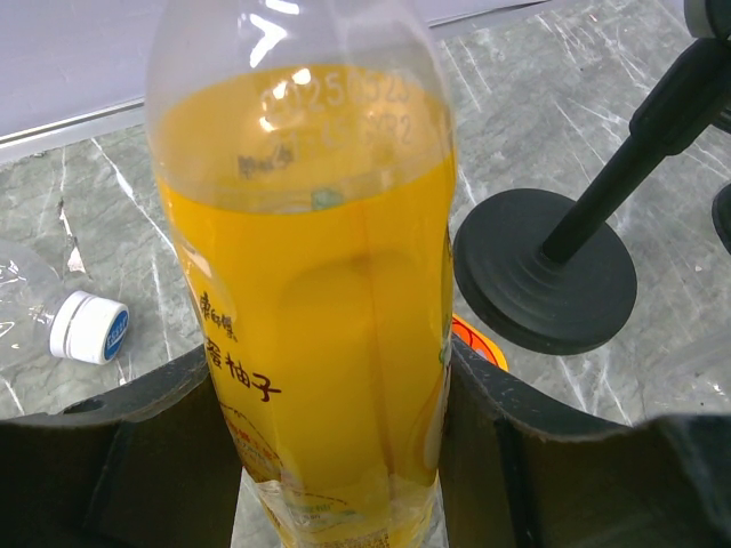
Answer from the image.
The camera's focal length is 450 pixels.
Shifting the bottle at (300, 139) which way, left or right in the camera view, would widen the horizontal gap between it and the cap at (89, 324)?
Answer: Right
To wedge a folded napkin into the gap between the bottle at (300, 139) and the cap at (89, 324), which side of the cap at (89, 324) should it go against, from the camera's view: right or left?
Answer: Right
